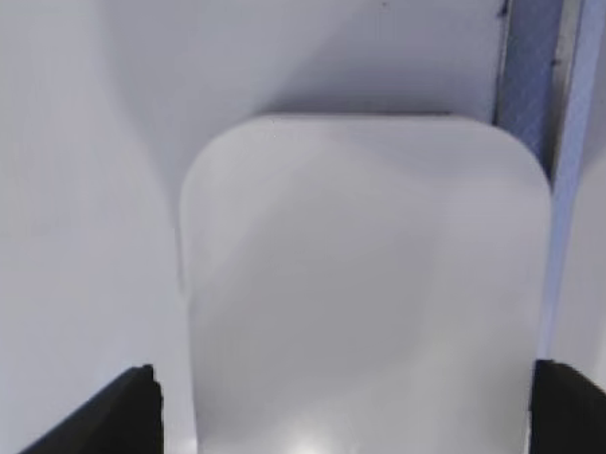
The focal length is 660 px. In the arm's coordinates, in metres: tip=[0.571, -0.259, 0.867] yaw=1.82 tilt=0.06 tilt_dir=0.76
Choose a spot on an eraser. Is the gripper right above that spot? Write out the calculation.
Eraser: pixel (360, 267)
Going straight down, the gripper lands at: (342, 388)
Gap right in the image ≈ 0.003 m
Gap up in the image ≈ 0.025 m
Image right, in the arm's axes = (cos(yaw), sin(yaw)) = (cos(1.82), sin(1.82)) = (-0.247, 0.969)
Image up, in the arm's axes = (-sin(yaw), cos(yaw)) = (-0.969, -0.247)
Move = gap right * image right + gap up * image up = 0.003 * (-0.247, 0.969) + 0.025 * (-0.969, -0.247) = (-0.025, -0.003) m
Target = tip + move = (0.571, -0.259) + (-0.025, -0.003) = (0.546, -0.262) m
Length of the move = sqrt((-0.025)^2 + (-0.003)^2) = 0.025 m
Lined up (within 0.02 m)? 0.025 >= 0.02, so no
